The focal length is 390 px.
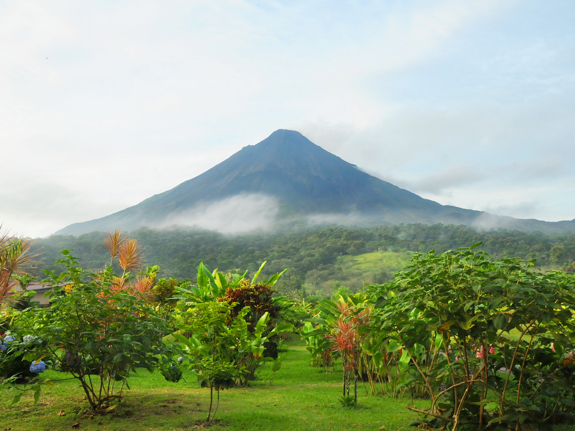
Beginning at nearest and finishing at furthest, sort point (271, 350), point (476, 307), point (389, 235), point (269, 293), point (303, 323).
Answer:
1. point (476, 307)
2. point (269, 293)
3. point (271, 350)
4. point (303, 323)
5. point (389, 235)

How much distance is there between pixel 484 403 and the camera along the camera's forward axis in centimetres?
309

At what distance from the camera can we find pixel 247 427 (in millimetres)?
3607

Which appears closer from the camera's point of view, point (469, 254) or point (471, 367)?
point (469, 254)

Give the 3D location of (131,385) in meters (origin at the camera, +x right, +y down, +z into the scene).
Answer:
(-2.19, 2.39, 5.52)

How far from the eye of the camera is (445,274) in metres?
2.95

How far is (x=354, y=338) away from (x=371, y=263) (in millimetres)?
52982

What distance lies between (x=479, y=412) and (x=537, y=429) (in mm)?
544

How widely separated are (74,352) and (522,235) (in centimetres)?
7922

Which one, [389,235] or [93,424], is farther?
[389,235]

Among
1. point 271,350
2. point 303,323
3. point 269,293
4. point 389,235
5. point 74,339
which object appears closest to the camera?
point 74,339

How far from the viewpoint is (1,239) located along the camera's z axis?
3264 millimetres

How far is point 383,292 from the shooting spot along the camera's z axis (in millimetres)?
4153

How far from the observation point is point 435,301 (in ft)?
9.60

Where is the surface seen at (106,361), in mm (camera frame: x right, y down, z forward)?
(-1528, 1235, 3309)

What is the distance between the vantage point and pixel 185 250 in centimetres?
6597

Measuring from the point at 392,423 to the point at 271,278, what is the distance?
11.1 feet

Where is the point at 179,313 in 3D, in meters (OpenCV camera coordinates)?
(-1.51, 1.37, 5.49)

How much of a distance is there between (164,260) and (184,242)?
1043 cm

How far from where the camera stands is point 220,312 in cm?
382

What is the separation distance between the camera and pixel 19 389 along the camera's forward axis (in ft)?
10.1

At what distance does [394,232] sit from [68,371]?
254 feet

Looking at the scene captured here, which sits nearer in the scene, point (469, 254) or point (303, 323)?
point (469, 254)
